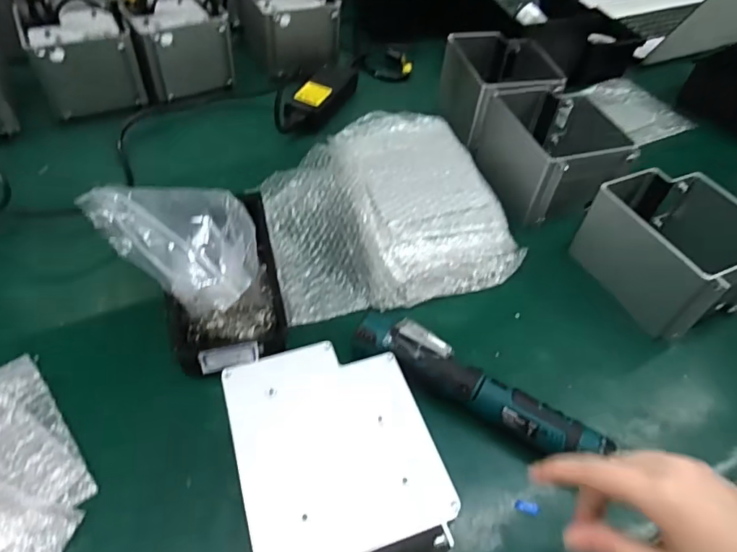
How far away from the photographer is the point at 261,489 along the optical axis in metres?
0.32

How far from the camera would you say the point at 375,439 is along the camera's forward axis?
0.34 m

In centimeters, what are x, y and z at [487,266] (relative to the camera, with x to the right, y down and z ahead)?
(13.2, -1.1, 55.1)

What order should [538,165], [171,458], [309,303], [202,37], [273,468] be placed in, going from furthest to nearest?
1. [202,37]
2. [538,165]
3. [309,303]
4. [171,458]
5. [273,468]

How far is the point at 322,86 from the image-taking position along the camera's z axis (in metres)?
0.75

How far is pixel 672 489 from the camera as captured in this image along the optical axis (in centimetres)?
25.1

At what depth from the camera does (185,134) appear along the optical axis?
0.72m

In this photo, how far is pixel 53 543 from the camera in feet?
1.21

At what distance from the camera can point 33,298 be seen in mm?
521

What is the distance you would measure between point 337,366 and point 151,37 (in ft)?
1.84

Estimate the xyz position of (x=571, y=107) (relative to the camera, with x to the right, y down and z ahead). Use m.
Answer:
(0.272, -0.226, 0.665)

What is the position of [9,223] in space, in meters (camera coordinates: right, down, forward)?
(-0.400, -0.059, 0.558)

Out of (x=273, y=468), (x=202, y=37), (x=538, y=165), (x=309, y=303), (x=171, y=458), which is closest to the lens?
(x=273, y=468)

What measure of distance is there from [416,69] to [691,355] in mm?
631

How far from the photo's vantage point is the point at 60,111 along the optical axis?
68.0 cm

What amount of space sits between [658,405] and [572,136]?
0.38 m

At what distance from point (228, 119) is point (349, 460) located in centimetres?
57.7

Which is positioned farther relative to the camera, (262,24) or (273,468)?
(262,24)

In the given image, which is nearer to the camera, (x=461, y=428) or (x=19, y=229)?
(x=461, y=428)

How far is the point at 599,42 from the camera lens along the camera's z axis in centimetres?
86.7

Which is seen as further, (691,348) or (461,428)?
(691,348)

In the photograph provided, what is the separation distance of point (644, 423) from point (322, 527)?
35.0 cm

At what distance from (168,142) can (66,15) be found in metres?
0.23
